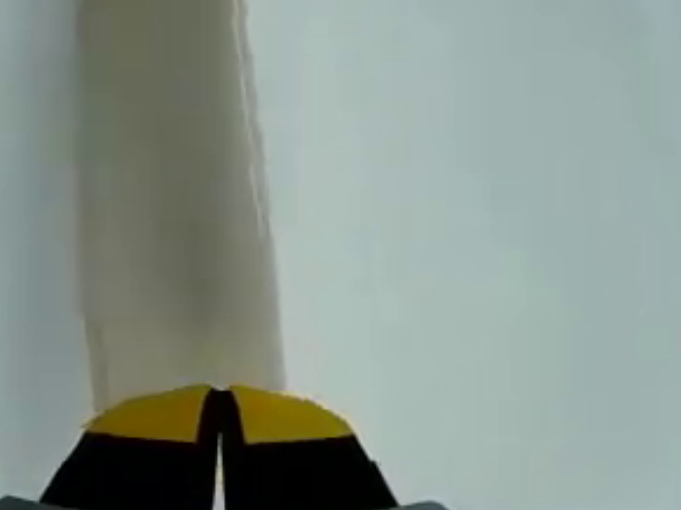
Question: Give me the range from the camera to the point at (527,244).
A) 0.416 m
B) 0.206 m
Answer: B

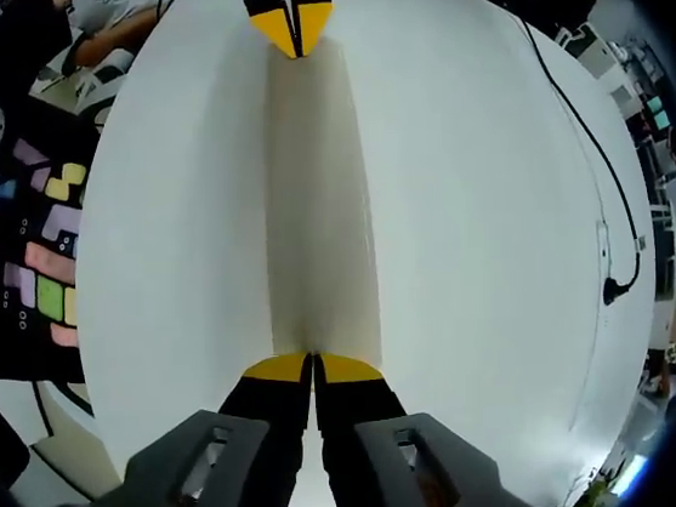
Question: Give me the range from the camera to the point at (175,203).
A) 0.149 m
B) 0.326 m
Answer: A

